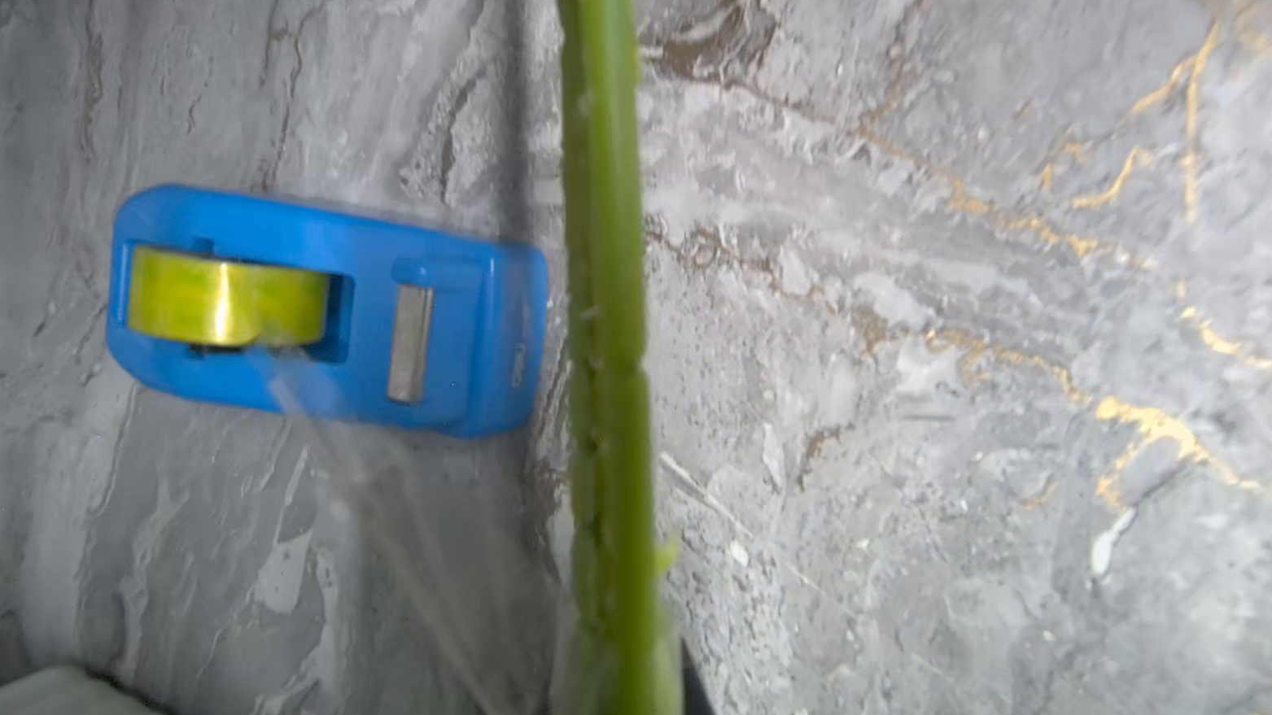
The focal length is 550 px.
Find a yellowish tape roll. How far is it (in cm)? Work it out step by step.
Pixel: (197, 299)
Edges: (220, 346), (232, 261)
Span in the image = sqrt((232 - 220)^2 + (346 - 261)^2) = 86 px
Physical span ≈ 1.9 cm
Distance = focal length * physical span / span in the image = 550 * 1.9 / 86 = 12.2 cm
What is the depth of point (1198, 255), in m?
0.108
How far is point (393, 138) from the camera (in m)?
0.169
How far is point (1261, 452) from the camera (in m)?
0.106
